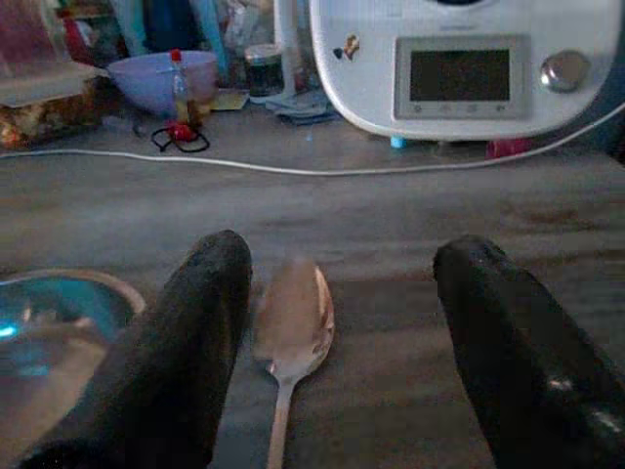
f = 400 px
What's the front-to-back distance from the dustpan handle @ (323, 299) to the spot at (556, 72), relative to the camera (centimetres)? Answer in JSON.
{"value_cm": null}

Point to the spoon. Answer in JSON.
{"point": [290, 327]}

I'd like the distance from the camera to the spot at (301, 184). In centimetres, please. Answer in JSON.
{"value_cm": 34.6}

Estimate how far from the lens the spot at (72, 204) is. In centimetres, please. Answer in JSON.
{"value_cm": 33.3}

